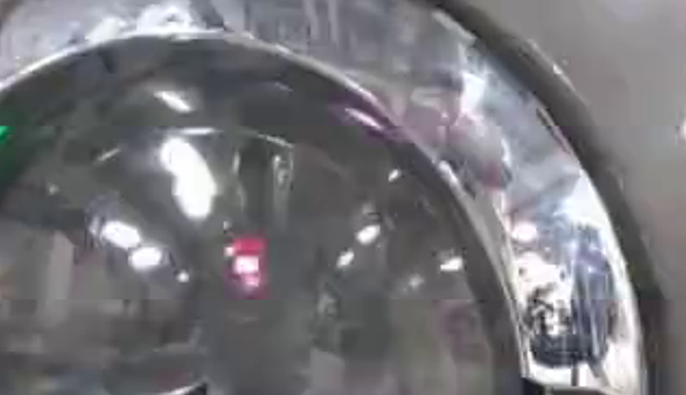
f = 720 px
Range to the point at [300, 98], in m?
approx. 0.501 m
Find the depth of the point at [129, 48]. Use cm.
approx. 51.3 cm
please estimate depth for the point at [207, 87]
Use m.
approx. 0.517 m
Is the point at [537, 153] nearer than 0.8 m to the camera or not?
yes
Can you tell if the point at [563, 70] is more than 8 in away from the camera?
yes
